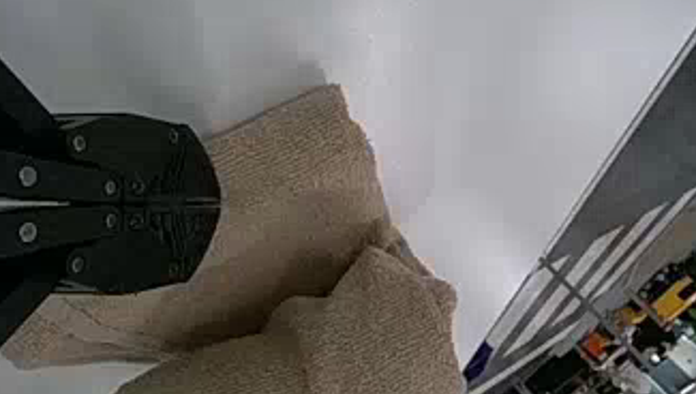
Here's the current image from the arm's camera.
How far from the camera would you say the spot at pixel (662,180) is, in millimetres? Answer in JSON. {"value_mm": 4183}
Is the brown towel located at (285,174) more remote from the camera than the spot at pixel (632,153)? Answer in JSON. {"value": false}
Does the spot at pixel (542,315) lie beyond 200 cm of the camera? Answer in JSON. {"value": true}
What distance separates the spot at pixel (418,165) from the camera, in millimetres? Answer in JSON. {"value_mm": 312}
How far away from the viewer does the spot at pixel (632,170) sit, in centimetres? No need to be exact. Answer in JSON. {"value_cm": 348}
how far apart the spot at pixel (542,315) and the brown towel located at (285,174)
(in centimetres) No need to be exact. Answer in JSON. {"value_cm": 559}
